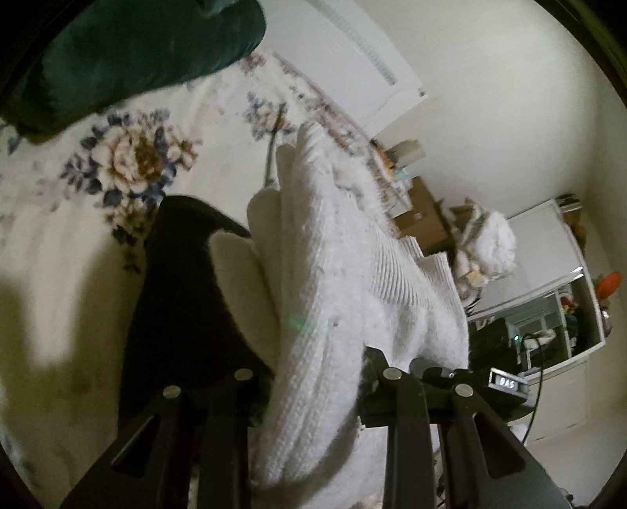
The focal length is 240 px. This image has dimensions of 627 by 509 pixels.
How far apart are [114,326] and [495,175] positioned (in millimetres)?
2419

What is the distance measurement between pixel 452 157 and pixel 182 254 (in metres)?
1.921

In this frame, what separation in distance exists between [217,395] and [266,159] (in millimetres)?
424

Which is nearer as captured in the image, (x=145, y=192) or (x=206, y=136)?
(x=145, y=192)

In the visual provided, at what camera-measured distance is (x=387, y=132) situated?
4.423 ft

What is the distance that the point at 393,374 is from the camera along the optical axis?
7.7 cm

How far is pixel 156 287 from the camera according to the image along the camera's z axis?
0.534ft

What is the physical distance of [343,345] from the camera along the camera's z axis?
7.7cm

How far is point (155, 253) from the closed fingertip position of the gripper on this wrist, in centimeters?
15.2

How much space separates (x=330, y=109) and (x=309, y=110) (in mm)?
285

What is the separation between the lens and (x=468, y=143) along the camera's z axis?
1349mm

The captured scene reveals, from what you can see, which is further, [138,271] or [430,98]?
[430,98]

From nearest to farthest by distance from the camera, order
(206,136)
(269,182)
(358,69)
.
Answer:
(206,136), (269,182), (358,69)

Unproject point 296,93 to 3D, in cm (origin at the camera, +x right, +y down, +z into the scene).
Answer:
(-6.7, -59.7, 68.4)

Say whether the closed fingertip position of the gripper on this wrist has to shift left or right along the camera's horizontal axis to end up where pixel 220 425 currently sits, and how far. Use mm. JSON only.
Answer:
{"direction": "left", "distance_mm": 27}

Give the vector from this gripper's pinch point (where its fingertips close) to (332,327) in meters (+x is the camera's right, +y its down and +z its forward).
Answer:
(0.006, -0.013, -0.053)

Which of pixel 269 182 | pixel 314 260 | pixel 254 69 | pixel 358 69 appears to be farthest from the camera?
pixel 358 69

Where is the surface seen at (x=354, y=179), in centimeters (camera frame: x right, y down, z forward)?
(12.1, -26.0, 69.9)

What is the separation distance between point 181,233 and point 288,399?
17.9cm

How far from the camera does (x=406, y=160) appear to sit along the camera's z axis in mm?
1459

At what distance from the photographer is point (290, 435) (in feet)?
0.199

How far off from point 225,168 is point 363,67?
1.110 meters

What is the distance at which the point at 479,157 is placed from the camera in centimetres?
143.7

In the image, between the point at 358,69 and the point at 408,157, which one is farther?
the point at 408,157

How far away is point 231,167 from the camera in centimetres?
33.7

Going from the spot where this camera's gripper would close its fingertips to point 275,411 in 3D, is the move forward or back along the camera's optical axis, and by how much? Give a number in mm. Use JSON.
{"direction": "back", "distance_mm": 67}

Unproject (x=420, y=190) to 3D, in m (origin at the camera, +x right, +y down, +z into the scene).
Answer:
(0.802, -0.560, 1.648)
